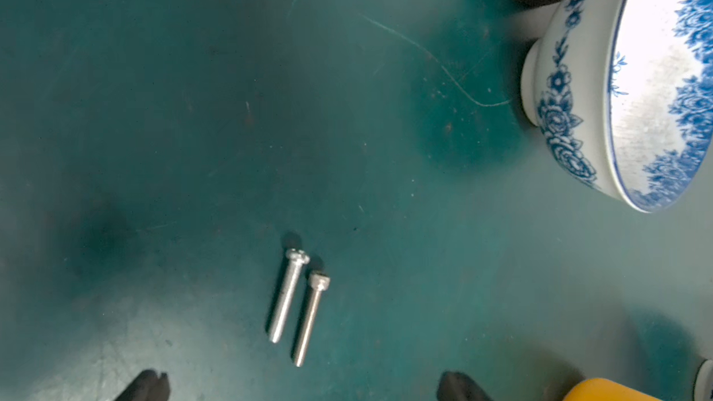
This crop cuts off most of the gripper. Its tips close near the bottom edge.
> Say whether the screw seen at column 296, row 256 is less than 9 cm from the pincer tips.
yes
